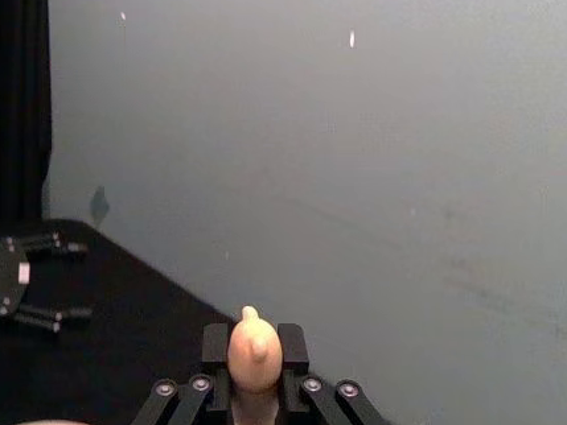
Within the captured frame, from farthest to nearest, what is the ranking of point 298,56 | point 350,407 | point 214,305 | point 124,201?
point 124,201 → point 214,305 → point 298,56 → point 350,407

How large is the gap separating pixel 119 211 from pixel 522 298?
2.025ft

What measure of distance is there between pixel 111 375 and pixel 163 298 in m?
0.176

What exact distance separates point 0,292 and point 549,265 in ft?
1.397

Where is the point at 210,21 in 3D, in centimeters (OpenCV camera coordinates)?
(-9.1, -24.0, 63.4)

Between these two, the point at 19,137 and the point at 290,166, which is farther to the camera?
the point at 19,137

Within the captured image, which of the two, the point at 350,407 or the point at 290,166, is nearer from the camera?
the point at 350,407

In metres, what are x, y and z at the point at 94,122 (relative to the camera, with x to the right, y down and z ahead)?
(-0.326, -0.156, 0.864)

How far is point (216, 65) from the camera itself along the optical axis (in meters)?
0.637

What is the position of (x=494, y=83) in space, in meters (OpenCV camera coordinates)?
(0.167, -0.103, 0.424)

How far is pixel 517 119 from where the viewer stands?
0.419 metres

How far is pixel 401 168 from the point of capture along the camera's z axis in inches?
19.35

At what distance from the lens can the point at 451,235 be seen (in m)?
0.469

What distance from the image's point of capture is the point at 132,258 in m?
0.809

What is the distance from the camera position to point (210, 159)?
66.9 centimetres

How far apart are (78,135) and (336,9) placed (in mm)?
585

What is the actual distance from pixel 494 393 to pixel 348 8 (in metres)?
0.369

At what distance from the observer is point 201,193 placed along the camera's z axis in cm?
69.2

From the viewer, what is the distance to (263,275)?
0.632m

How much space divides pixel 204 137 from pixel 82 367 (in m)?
0.313

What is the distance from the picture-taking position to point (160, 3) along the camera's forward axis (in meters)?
0.697

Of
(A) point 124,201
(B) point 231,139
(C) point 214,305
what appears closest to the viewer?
(B) point 231,139
